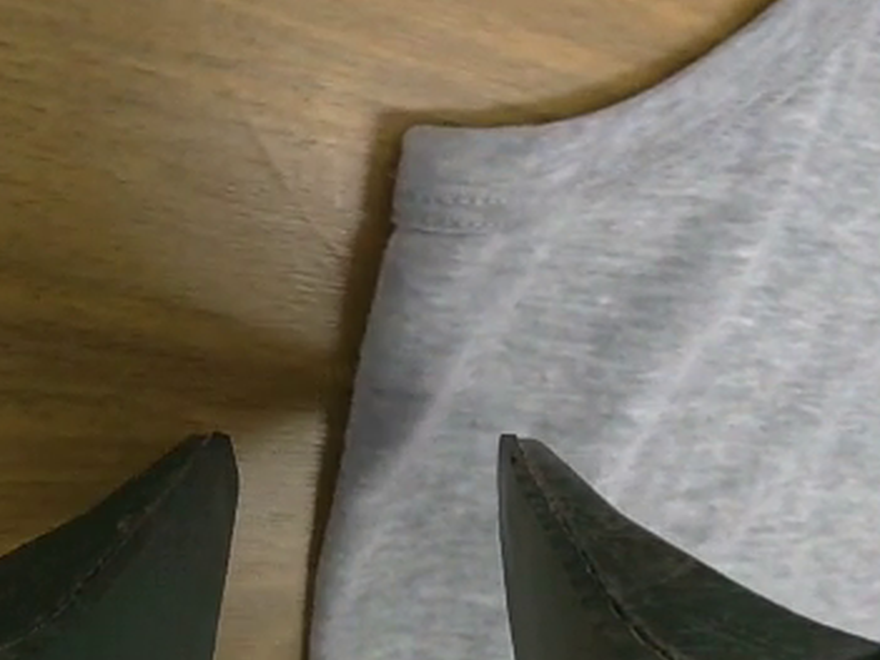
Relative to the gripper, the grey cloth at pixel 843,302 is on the right.
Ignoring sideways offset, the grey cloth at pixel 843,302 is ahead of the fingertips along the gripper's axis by 2.0in.
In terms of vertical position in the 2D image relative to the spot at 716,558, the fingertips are further up.
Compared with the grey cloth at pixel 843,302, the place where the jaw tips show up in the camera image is lower.
